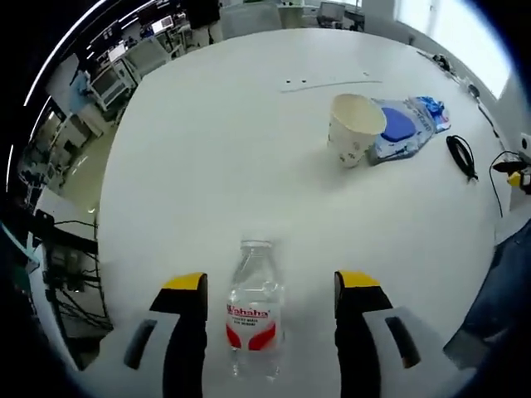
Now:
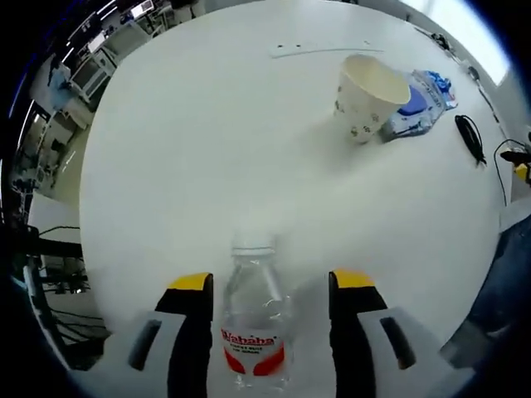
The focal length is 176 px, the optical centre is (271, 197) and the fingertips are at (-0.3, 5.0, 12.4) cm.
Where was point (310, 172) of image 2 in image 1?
[306, 191]
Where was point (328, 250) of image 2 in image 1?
[320, 260]
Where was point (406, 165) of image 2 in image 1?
[391, 185]
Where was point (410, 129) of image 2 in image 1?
[396, 153]
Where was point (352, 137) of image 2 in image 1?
[341, 162]
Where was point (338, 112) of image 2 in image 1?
[330, 142]
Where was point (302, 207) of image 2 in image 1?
[297, 220]
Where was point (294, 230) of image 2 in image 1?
[290, 240]
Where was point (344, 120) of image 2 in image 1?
[334, 149]
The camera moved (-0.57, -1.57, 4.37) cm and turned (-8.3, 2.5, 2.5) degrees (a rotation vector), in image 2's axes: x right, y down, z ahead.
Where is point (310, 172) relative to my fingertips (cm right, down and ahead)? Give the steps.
In image 1: (306, 191)
Lens distortion: too large to triangulate
Estimated depth ≈ 16.7 cm
Right of the camera ≈ 3.9 cm
Down from the camera ≈ -2.5 cm
From the fingertips = (right, down, depth) - fingertips = (3.9, -2.5, 16.7) - (-0.3, 5.0, 12.4) = (4.2, -7.5, 4.3) cm
Between the fingers? no
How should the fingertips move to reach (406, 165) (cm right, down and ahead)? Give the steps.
In image 1: (391, 185)
Lens distortion: too large to triangulate
Estimated depth ≈ 16.3 cm
Right of the camera ≈ 16.5 cm
Down from the camera ≈ -3.9 cm
From the fingertips = (right, down, depth) - fingertips = (16.5, -3.9, 16.3) - (-0.3, 5.0, 12.4) = (16.8, -8.9, 3.9) cm
Between the fingers? no
